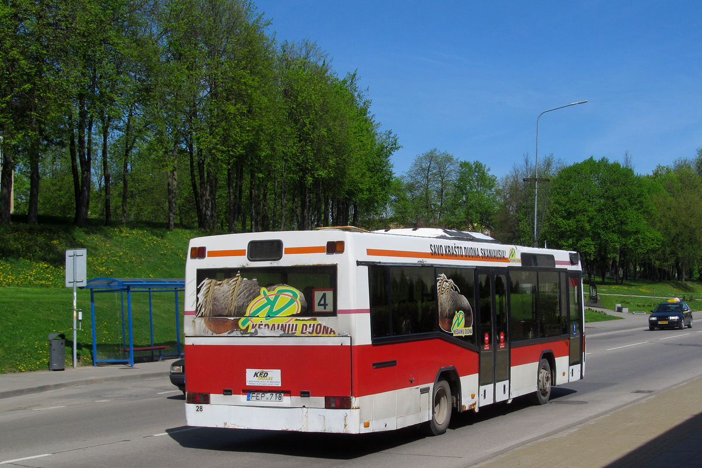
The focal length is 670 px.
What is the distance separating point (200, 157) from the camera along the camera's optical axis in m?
44.5

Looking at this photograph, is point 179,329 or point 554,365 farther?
point 179,329

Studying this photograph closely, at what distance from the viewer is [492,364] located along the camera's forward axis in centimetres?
1077

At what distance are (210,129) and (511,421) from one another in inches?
1365

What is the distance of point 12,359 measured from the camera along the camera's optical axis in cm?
1839

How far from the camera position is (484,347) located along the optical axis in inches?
416

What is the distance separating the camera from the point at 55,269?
30.8 meters

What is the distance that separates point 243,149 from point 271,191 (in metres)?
16.6

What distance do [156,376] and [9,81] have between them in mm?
16735

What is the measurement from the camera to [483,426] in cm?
1041

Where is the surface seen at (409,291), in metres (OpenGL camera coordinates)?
(0.78, -0.76, -8.90)

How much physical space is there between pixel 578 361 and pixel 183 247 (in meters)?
29.7

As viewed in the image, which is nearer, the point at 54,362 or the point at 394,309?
the point at 394,309

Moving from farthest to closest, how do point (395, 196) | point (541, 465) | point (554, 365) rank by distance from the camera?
point (395, 196) → point (554, 365) → point (541, 465)

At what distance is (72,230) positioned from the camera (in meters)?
35.4

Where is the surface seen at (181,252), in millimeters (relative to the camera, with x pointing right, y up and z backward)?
(-9745, -1060, -38656)

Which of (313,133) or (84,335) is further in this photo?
(313,133)

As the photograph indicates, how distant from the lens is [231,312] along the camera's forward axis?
8.56 meters

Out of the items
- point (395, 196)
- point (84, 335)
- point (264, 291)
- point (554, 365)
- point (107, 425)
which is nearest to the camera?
point (264, 291)

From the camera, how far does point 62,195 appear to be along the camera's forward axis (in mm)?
65312

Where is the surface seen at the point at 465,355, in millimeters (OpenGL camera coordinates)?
(1706, -1820, -10023)

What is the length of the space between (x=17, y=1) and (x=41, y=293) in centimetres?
1256

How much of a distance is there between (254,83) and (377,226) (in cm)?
3336
